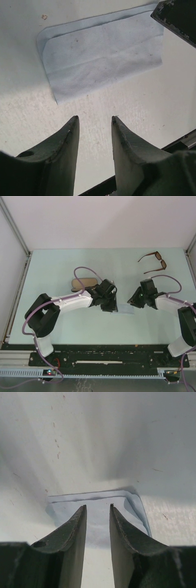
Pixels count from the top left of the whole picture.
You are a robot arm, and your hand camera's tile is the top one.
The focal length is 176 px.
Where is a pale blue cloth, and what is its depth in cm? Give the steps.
Position in the image: (103, 49)
Edges: (95, 16), (113, 83)
Span in the image = sqrt((113 - 95)**2 + (83 - 16)**2) = 69 px
Physical span ~ 7.2 cm
Distance from the camera = focal length * physical span / span in the image = 176 * 7.2 / 69 = 18.4 cm
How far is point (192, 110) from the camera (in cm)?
30.5
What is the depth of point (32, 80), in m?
0.159
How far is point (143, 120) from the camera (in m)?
0.257
